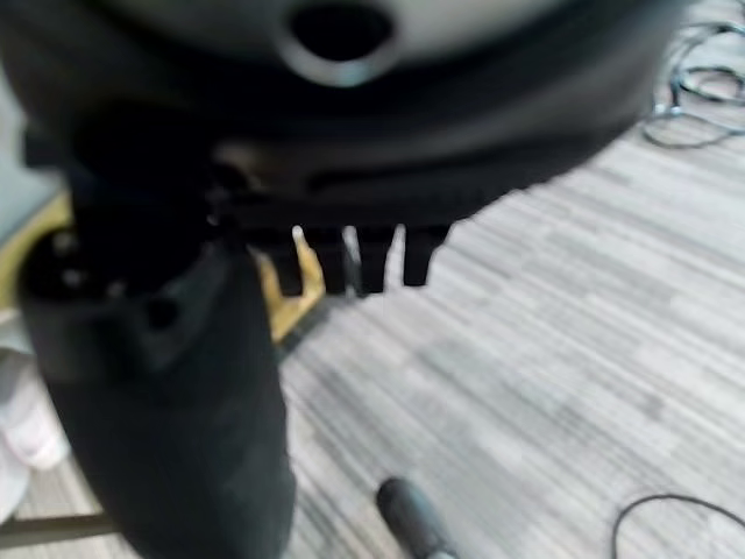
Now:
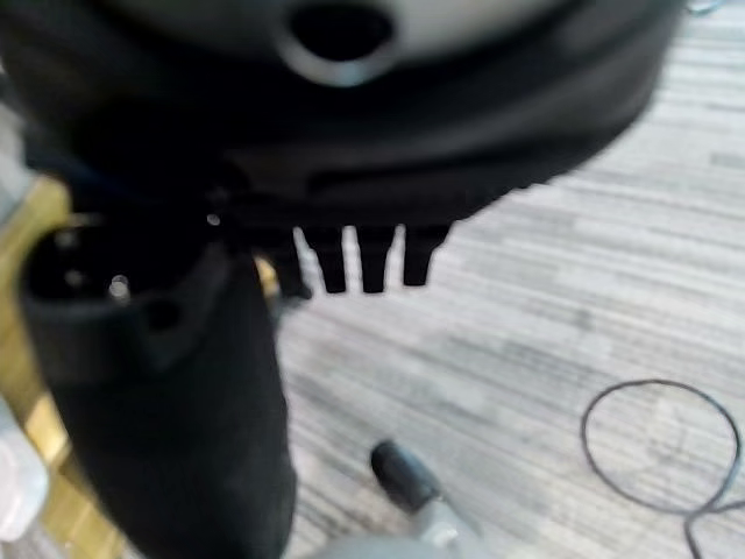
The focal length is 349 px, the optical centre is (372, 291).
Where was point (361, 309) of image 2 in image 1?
[415, 322]
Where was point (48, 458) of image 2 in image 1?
hidden
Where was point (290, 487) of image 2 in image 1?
on the gripper
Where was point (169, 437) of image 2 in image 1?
on the gripper
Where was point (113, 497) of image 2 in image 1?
on the gripper
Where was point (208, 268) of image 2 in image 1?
on the gripper
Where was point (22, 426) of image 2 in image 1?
hidden
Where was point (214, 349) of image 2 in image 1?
on the gripper
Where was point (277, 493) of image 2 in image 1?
on the gripper
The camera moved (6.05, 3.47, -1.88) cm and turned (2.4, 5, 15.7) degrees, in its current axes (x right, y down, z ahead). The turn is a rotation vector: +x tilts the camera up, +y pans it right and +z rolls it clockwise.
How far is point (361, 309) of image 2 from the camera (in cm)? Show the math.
Match in image 1: (415, 322)
Lens distortion: small
Corrected for the turn = (415, 322) rotated by (-2.4, -5, -15.7) degrees = (394, 328)
Disparity in x = 394 - 361 = 33 px
Pixels from centre = 394 - 372 = 22 px
Depth = (focal length * move right - pixels from centre * move ahead) / disparity = (349 * 6.05 - 22 * (-1.88)) / 33 = (2111.45 - (-41.36)) / 33 = 2152.81 / 33 = 65.2 cm
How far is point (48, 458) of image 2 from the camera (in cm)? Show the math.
Match in image 1: hidden, so can't triangulate
Depth: about 38.1 cm
